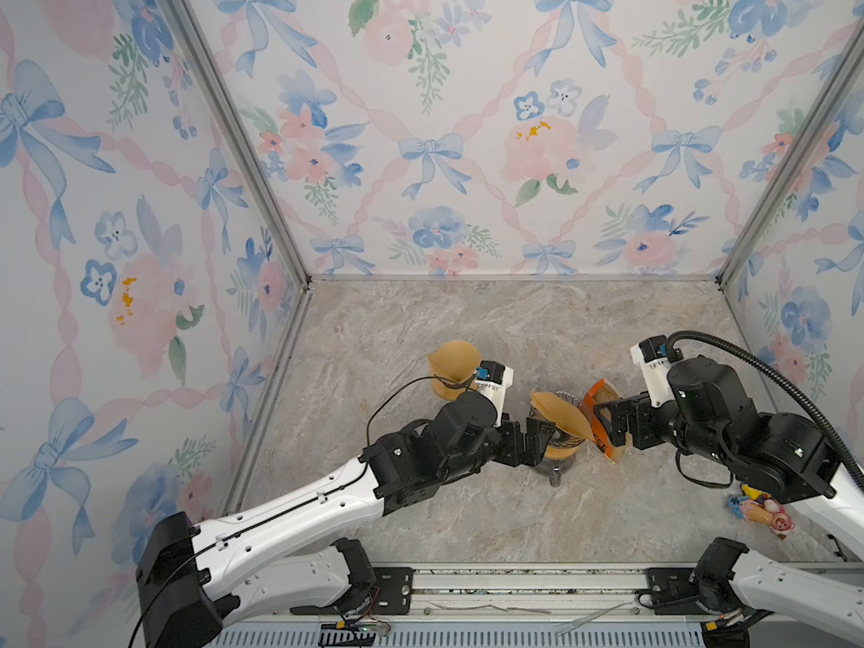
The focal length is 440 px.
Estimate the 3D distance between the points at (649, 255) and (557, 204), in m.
0.321
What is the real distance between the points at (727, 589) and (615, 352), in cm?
55.4
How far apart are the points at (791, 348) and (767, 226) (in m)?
0.314
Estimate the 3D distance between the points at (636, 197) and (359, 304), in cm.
76.6
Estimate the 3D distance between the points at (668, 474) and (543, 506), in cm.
26.8
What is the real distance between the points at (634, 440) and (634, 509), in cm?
33.2
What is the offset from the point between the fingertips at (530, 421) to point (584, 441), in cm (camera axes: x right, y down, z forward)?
9.6, 4.2, 3.2
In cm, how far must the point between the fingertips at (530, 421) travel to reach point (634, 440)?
18.2
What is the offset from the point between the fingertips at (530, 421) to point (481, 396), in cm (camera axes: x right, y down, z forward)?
-7.7, -6.8, -15.8
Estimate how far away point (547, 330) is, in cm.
113.6
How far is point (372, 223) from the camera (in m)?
1.148
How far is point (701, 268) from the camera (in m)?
1.281
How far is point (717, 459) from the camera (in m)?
0.510
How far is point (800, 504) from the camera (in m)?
0.453
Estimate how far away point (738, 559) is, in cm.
65.3
